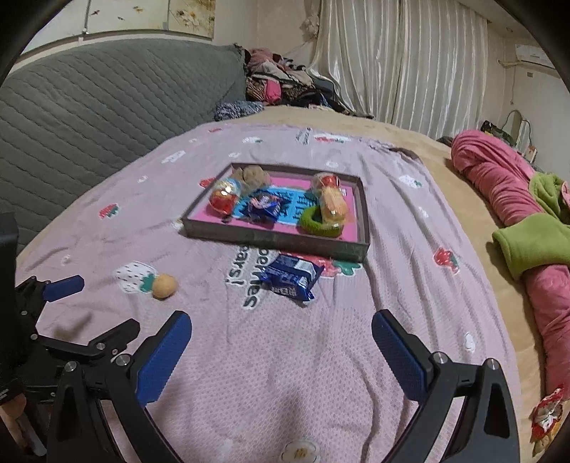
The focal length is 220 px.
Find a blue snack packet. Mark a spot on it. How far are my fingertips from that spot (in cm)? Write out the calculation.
Where the fingertips would meet: pixel (284, 309), depth: about 12.9 cm
Blue snack packet: pixel (291, 277), depth: about 25.2 cm
Ahead = object depth - fingertip depth = 25.2 - 12.9 = 12.3 cm
Right of the fingertips: about 0.9 cm
Down from the fingertips: about -0.4 cm
Total distance = sqrt(ahead^2 + right^2 + down^2) = sqrt(12.3^2 + 0.9^2 + (-0.4)^2) = 12.3 cm
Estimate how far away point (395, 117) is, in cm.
198.5
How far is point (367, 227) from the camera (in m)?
0.33
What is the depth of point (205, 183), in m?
0.47
